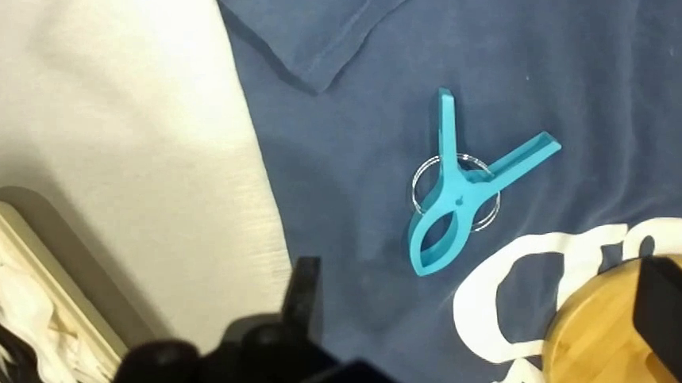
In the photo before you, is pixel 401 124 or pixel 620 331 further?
pixel 620 331

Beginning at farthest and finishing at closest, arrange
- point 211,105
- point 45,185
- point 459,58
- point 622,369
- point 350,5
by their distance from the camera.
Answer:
point 622,369
point 45,185
point 211,105
point 459,58
point 350,5

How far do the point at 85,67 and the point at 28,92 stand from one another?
4.2 cm

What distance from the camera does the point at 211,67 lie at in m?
0.361

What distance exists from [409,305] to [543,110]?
0.165m

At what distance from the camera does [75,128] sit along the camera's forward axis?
381 mm

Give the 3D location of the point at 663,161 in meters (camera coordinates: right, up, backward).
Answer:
(0.208, 0.019, -0.369)

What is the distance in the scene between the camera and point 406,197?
38.4 cm

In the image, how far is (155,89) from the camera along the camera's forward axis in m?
0.368

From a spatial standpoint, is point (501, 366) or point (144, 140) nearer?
point (144, 140)

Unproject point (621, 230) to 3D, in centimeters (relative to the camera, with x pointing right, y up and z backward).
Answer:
(19.0, -2.6, -38.7)

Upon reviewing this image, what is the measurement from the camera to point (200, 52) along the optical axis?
357mm

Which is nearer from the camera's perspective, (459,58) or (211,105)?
(459,58)

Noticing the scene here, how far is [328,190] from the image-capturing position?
0.386 meters

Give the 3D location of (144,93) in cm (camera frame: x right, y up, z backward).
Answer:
(-12.2, 6.1, -36.9)

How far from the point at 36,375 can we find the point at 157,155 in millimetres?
201

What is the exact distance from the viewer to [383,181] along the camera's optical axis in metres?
0.381

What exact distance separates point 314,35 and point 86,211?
0.670ft

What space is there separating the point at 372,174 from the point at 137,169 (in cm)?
15.5

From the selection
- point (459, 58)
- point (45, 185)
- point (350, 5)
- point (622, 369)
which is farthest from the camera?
point (622, 369)

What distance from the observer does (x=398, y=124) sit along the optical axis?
0.365 metres

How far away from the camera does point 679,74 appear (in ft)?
1.139

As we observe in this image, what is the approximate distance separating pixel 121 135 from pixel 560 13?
0.281m
